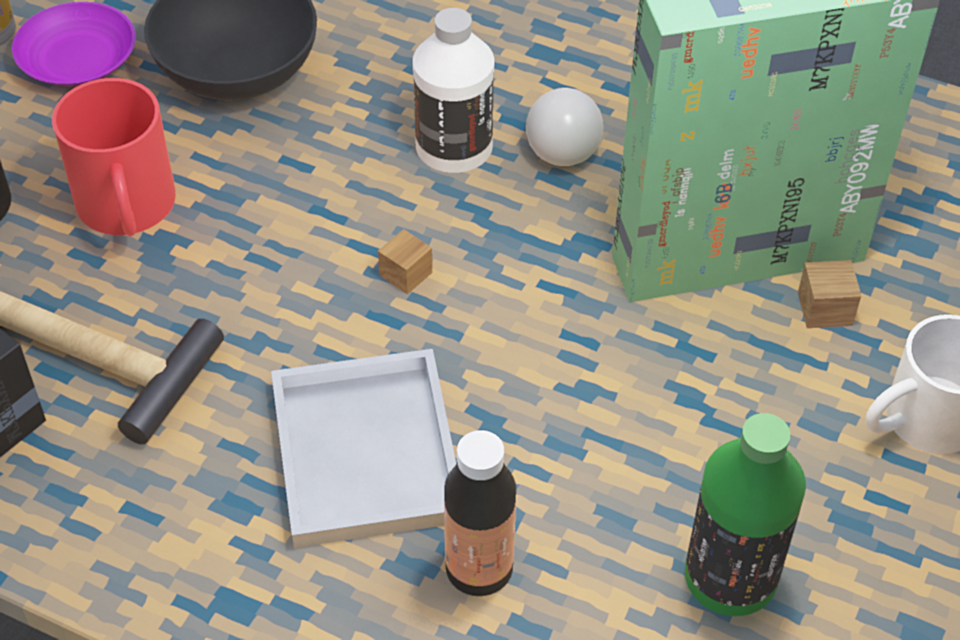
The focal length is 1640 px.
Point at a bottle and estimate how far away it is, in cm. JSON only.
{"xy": [479, 517], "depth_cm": 108.8}
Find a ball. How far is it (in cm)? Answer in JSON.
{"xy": [564, 127], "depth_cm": 138.5}
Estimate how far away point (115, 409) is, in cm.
127.0
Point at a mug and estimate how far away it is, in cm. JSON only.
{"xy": [121, 174], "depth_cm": 130.8}
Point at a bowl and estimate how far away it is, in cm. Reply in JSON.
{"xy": [73, 43], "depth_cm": 152.5}
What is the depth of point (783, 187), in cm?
127.0
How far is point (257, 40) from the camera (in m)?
1.528
